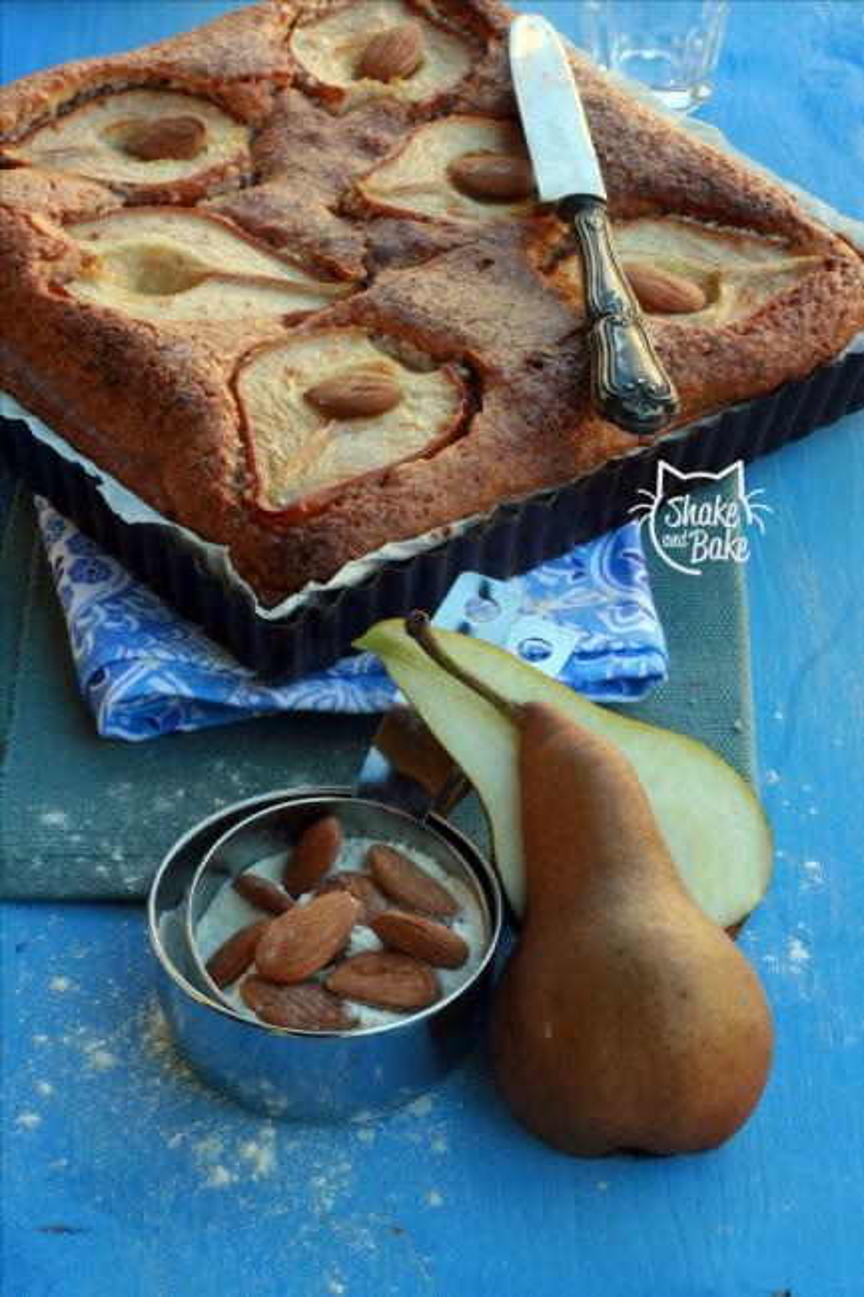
Question: What's the minimum gripper opening that fits around the stainless steel cup at 290,1052?
Options: 129mm | 39mm | 87mm | 58mm
Answer: 87mm

Question: distance the baked pear half at 338,416 and the stainless steel cup at 290,1052
Options: 110mm | 821mm | 215mm | 421mm
Answer: 215mm

Question: Which object is bigger overall: the bosc pear at 609,958 or the pear slice in tart at 188,270?
Options: the bosc pear | the pear slice in tart
Answer: the bosc pear

Question: How far does the camera sit from the pear slice in tart at 188,270?
Options: 3156mm | 1609mm | 821mm | 6190mm
Answer: 821mm

Question: From the camera, how far is the bosc pear at 609,958?
Options: 634mm | 324mm
Answer: 634mm

